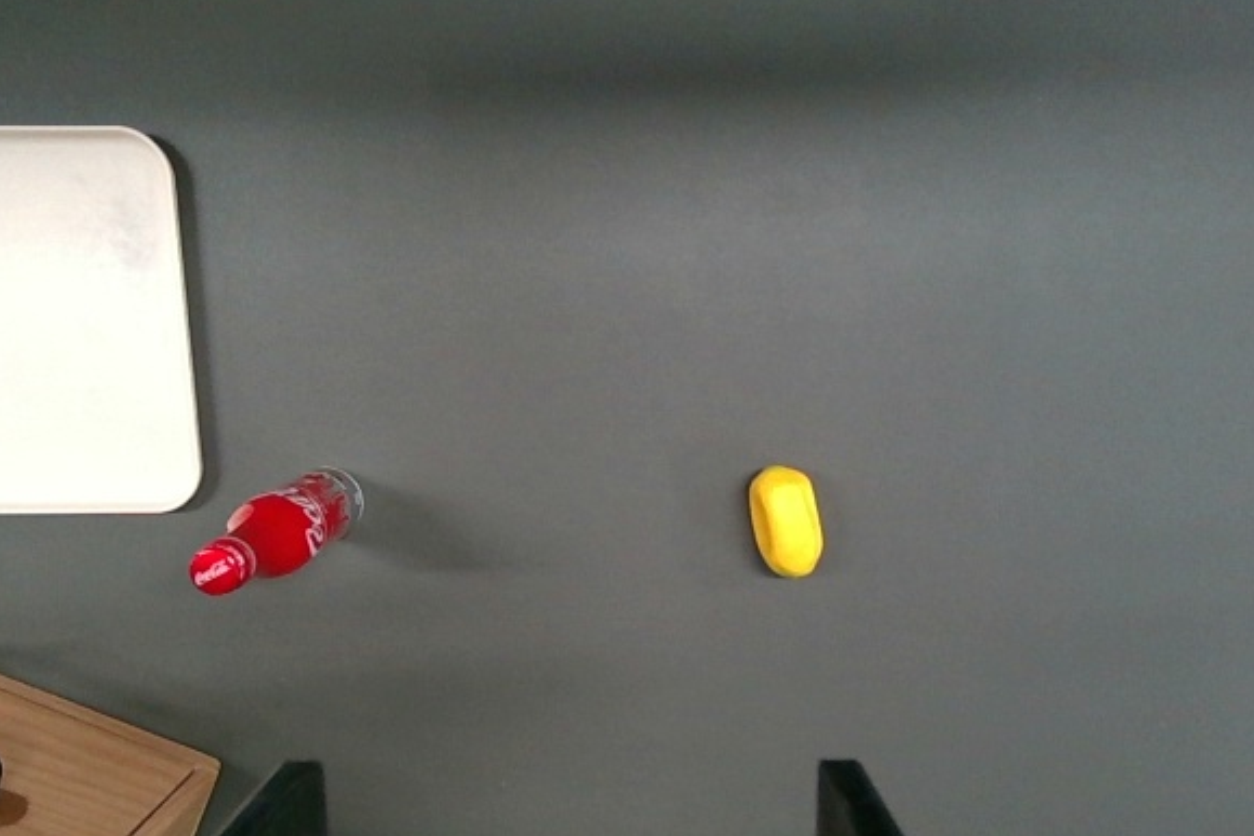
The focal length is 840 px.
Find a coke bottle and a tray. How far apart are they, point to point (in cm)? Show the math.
Coke bottle: at (276, 533), depth ~ 48.3 cm
Tray: at (44, 319), depth ~ 58.8 cm
Difference across the image ~ 25.5 cm
Depth difference = 58.8 - 48.3 = 10.5 cm
Total distance = sqrt(difference across the image**2 + depth difference**2) = sqrt(25.5**2 + 10.5**2) = 27.6 cm
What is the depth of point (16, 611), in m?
0.628
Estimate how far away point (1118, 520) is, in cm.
63.7
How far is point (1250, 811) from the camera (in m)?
0.687
